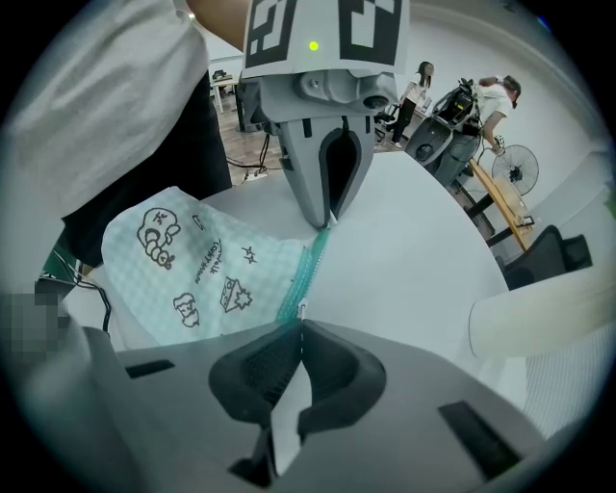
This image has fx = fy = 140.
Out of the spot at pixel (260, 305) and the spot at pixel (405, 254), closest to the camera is the spot at pixel (260, 305).
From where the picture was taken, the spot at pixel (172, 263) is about 3 inches away.
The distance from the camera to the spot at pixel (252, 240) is 5 inches.
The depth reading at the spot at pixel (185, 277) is 3 inches.
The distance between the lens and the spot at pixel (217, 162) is 9 inches.
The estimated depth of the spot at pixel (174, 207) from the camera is 3 inches.
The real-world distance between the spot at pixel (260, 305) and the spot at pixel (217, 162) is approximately 10 inches.
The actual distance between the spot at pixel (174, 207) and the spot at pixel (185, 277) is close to 2 inches.
